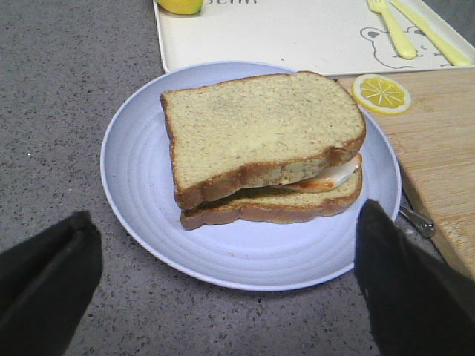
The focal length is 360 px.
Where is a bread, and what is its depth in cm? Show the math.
Position in the image: (263, 130)
Edges: (171, 151), (363, 119)
Apparent span = √((363 − 171)² + (151 − 119)²) = 195 px
Actual span ≈ 13.5 cm
Depth = focal length × actual span / apparent span = 360 × 13.5 / 195 = 24.9 cm
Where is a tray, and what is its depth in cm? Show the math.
Position in the image: (332, 38)
Edges: (159, 38), (427, 38)
Apparent span = 427 − 159 = 268 px
Actual span ≈ 33.7 cm
Depth = focal length × actual span / apparent span = 360 × 33.7 / 268 = 45.3 cm
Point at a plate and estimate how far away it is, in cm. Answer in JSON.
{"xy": [240, 255], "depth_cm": 24.7}
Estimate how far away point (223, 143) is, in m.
0.25
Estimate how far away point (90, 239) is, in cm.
9.1
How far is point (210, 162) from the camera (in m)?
0.24
